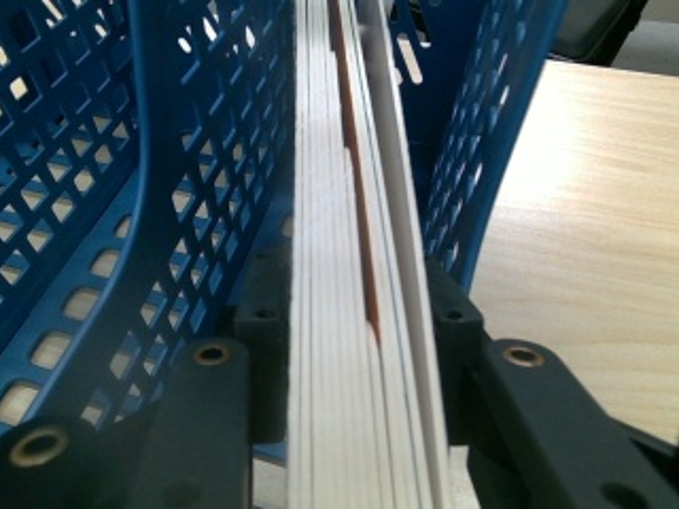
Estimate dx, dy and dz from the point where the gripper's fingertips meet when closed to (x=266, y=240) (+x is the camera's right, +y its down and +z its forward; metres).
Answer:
(-0.035, -0.013, 0.115)

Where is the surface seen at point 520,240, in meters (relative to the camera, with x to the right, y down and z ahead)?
(0.093, -0.007, 0.246)

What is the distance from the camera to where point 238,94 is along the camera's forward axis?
0.568 ft

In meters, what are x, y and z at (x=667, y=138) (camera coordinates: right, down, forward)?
(0.205, -0.073, 0.307)

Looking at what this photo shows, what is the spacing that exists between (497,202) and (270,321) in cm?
21.4

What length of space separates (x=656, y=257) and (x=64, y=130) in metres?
0.29

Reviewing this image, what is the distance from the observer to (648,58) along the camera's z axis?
127.2 cm

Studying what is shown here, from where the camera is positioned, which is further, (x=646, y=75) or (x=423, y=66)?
(x=646, y=75)

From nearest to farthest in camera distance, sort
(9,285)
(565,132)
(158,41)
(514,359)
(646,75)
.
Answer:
(514,359), (158,41), (9,285), (565,132), (646,75)

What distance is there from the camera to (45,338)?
0.19m

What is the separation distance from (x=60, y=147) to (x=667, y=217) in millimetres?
309

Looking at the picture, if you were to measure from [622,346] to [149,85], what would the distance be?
21.6 cm

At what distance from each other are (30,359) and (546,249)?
24.8 cm

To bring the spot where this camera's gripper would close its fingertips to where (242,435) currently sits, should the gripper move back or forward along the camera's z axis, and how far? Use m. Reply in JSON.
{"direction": "back", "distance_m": 0.058}

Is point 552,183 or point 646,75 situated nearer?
point 552,183

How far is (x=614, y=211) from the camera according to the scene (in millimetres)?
265

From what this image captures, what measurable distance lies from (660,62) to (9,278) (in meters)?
1.53

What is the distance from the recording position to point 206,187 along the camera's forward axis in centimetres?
16.1

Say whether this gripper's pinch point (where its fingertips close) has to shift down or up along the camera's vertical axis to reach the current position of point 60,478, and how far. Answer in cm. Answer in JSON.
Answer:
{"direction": "down", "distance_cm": 2.0}

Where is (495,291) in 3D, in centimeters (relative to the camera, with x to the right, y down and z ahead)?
(7.3, 1.8, 22.6)

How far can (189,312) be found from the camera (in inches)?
6.80

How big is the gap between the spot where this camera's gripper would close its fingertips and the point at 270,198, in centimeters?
13.7

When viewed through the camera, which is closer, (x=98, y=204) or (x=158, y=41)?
(x=158, y=41)

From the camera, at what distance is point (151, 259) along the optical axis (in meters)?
0.12

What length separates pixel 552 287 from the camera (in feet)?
0.76

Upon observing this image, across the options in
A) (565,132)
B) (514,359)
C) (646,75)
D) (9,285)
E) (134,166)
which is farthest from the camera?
(646,75)

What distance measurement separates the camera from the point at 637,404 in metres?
0.20
